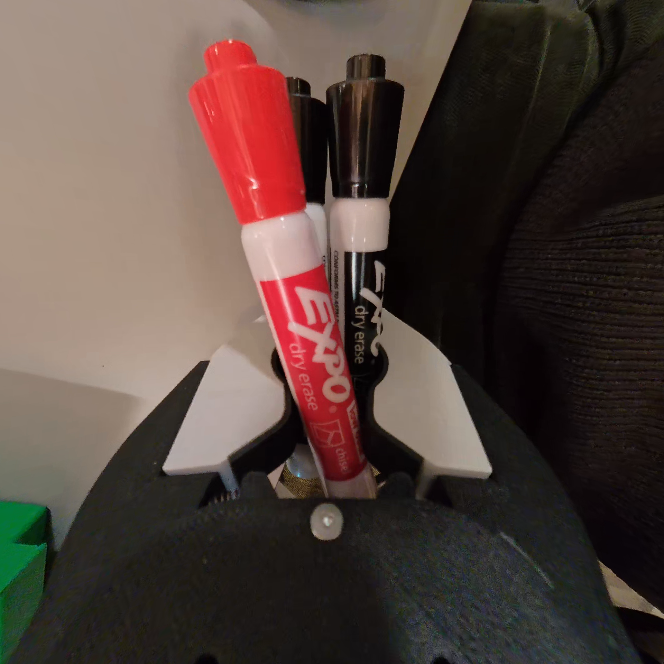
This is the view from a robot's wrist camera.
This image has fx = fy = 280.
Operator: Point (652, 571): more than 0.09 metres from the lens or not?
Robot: Yes
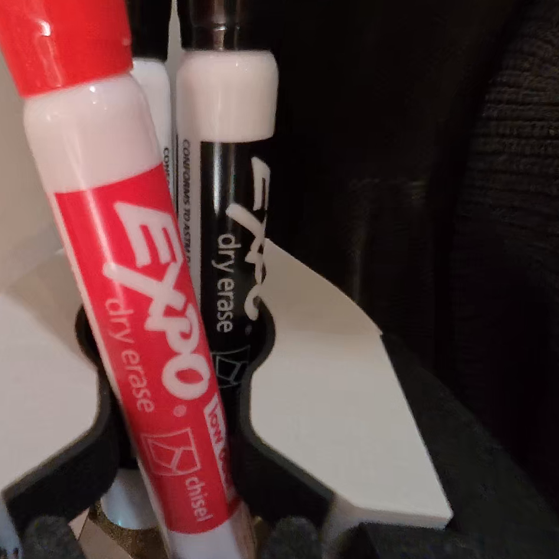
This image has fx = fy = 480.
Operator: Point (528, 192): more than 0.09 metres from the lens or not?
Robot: Yes
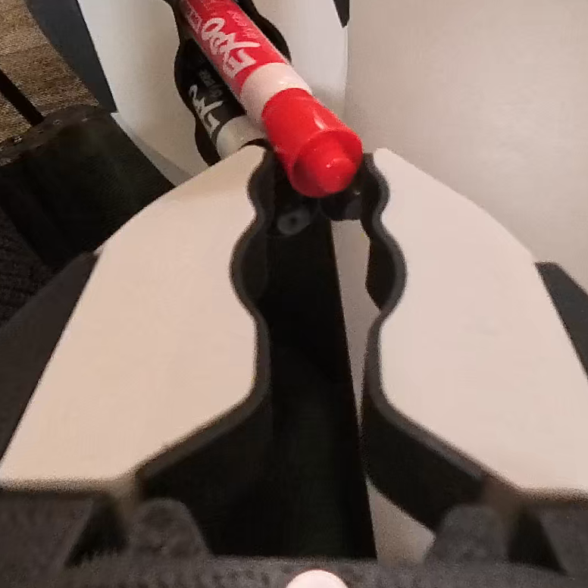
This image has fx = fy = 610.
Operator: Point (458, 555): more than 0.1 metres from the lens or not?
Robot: No
